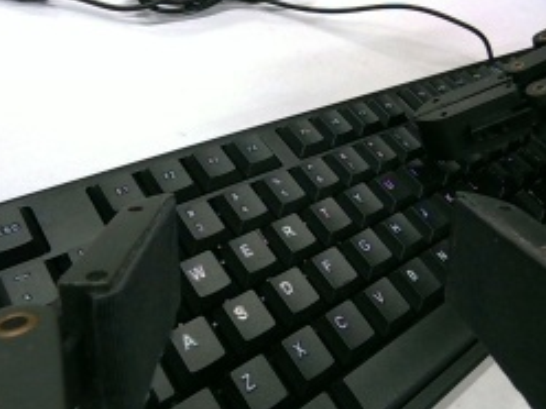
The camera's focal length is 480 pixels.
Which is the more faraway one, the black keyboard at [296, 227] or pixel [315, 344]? The black keyboard at [296, 227] is further.
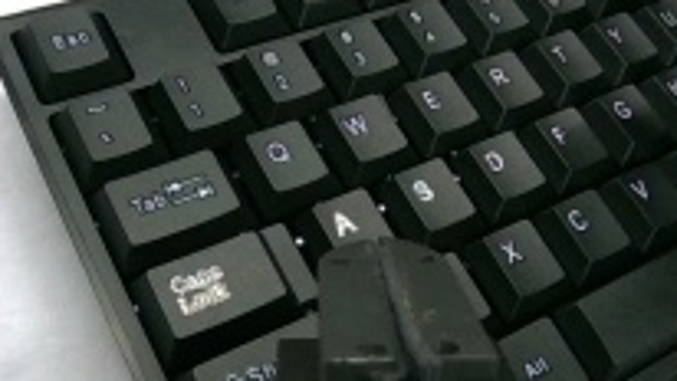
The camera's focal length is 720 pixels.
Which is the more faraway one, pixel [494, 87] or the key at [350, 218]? Pixel [494, 87] is further.
